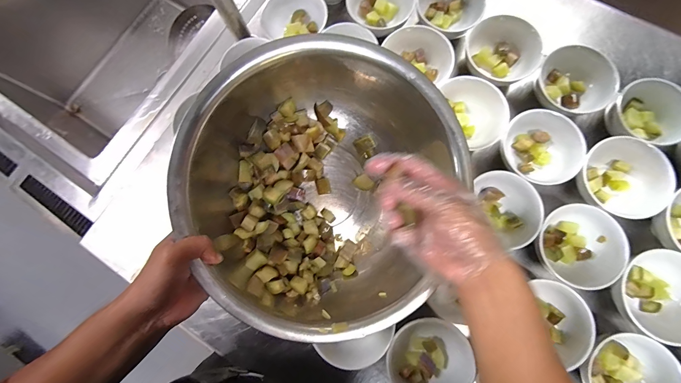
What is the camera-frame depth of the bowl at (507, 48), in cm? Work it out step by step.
Edge pixels: (465, 49), (542, 49)
Physical span parallel to the image plane ≈ 13.2 cm
Span in pixels = 542 - 465 = 77 px
Focal length ≈ 300 px
Depth = focal length × physical span / span in pixels = 300 × 13.2 / 77 = 51.4 cm
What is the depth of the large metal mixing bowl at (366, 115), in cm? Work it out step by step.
Edge pixels: (320, 34), (320, 342)
Physical span parallel to the image plane ≈ 41.0 cm
Span in pixels = 342 - 34 = 308 px
Depth = focal length × physical span / span in pixels = 300 × 41.0 / 308 = 39.9 cm
